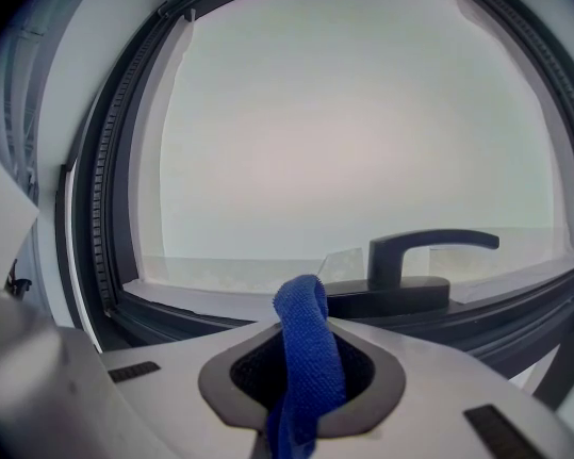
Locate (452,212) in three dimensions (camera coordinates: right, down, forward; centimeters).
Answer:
(16.2, -2.0, 11.1)

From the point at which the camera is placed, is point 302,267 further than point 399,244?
Yes

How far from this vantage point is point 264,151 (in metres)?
0.170

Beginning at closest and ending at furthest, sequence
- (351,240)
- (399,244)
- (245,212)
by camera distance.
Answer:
(399,244) → (351,240) → (245,212)

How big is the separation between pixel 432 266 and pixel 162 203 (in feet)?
1.207

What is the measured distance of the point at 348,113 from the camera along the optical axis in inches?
5.52

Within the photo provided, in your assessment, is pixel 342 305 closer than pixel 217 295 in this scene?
Yes

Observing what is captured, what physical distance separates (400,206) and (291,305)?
0.133 m

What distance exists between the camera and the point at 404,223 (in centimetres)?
12.8

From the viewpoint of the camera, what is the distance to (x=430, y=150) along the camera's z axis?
0.379ft

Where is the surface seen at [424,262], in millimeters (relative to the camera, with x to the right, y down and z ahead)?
(135, 31, 123)

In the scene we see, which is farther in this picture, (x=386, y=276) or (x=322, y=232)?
(x=322, y=232)

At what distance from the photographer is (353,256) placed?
144 mm

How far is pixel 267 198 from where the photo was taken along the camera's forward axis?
0.557 feet

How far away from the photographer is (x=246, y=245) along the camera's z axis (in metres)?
0.179

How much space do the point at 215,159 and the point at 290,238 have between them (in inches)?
5.47

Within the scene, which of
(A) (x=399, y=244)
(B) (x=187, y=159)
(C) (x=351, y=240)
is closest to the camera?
(A) (x=399, y=244)

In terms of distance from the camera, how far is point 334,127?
14.6 centimetres

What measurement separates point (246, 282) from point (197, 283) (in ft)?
0.273

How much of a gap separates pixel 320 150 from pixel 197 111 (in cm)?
20.5

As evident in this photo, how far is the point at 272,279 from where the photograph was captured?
171mm

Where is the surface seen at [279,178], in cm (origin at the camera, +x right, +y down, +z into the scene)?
(-0.8, -5.4, 16.5)

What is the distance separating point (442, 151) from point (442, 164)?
0.048ft
